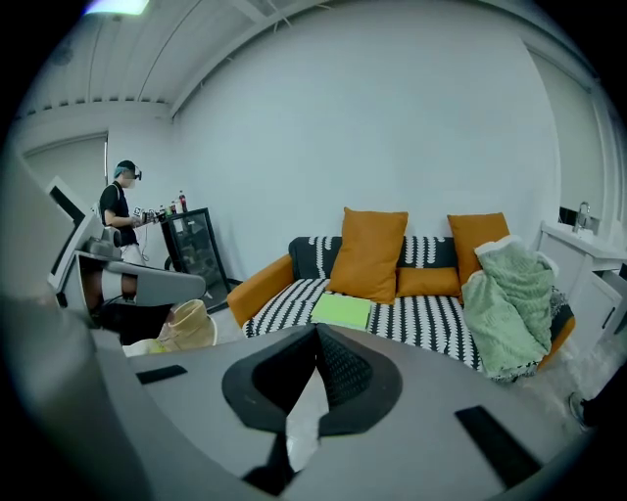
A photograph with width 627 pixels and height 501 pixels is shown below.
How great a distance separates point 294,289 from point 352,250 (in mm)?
464

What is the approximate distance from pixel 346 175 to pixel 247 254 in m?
1.240

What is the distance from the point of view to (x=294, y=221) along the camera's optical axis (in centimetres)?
113.0

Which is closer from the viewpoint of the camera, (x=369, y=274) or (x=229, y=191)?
(x=369, y=274)

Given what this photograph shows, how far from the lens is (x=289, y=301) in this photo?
0.828 meters

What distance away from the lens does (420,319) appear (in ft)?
1.817

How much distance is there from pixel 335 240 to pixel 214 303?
4.681 feet

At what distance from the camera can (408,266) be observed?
2.650 feet

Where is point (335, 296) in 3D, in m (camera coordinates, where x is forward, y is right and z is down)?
(0.715, 0.097, 0.222)

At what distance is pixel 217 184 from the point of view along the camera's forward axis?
1.348m

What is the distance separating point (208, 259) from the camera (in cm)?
127.1

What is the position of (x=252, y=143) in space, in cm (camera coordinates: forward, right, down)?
(102.8, -53.8, -92.5)

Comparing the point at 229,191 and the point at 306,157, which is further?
the point at 229,191

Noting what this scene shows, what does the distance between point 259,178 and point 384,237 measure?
3.504 feet

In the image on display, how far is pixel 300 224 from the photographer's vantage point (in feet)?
3.673

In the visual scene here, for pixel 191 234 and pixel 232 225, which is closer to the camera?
pixel 191 234

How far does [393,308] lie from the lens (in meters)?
0.667

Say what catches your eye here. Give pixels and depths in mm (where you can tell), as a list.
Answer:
- green book [341, 309]: 646 mm
- person [121, 211]
